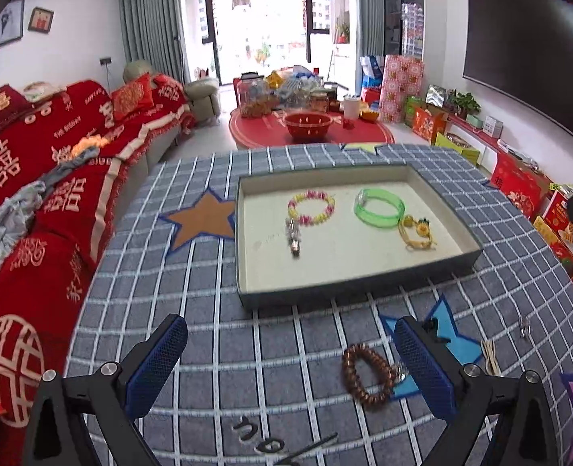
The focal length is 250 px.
- What's the distance to the silver hair clip seen at column 294, row 236 from the camera position? I need it in centimeters.
= 29.6
- From this vantage point, how far off is the surface at column 183, row 103? I need it in centimeters.
= 184.9
- Measure how far the shallow cream tray seen at column 348, row 288 and the silver hair clip seen at column 294, row 236 are from each other. I need it in centimeters.
= 9.9
- Camera-to-shallow cream tray seen at column 348, row 288 range? I need it in centimeters.
= 22.6
- Distance between the surface at column 228, row 65 and the surface at column 183, row 103 please
I need it in centimeters.
= 267.8
